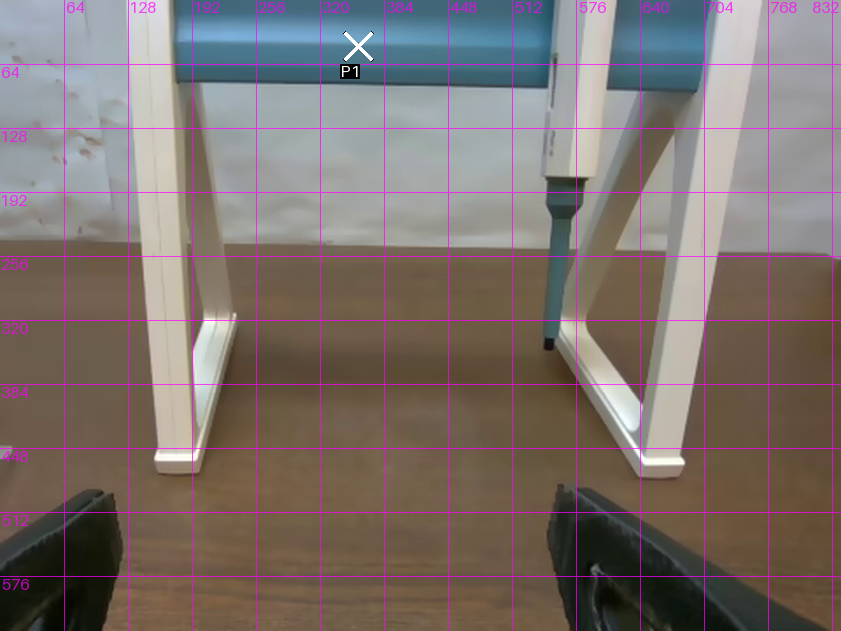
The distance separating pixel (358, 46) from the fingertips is 10 inches.
